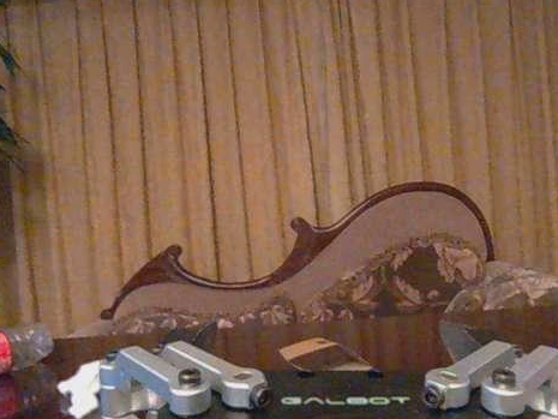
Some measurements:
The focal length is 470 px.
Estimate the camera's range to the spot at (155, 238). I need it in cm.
264.2
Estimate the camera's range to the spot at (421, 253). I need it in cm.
170.5
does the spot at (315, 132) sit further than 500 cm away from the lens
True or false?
False
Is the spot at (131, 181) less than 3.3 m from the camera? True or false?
True
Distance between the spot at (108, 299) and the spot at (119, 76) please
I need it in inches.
48.9
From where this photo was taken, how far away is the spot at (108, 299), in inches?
105.3
